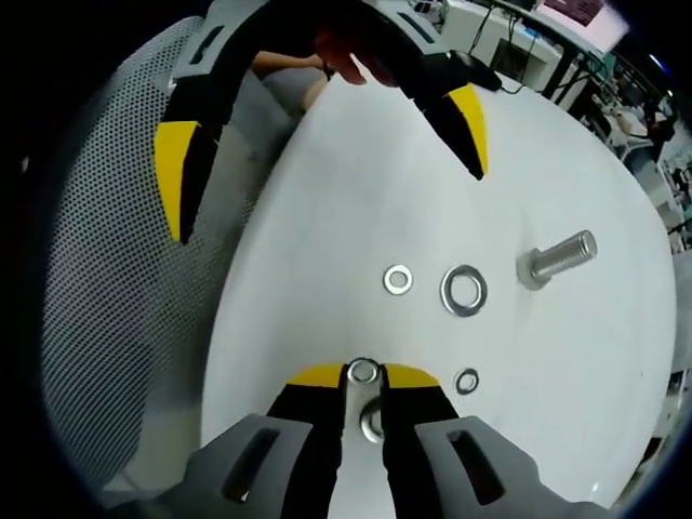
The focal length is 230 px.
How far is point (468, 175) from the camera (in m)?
0.166
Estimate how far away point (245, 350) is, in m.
0.132
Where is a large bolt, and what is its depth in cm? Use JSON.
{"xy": [536, 267], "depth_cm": 12.6}
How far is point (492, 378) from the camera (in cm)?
12.3
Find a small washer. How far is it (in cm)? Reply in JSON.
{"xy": [397, 269], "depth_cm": 14.5}
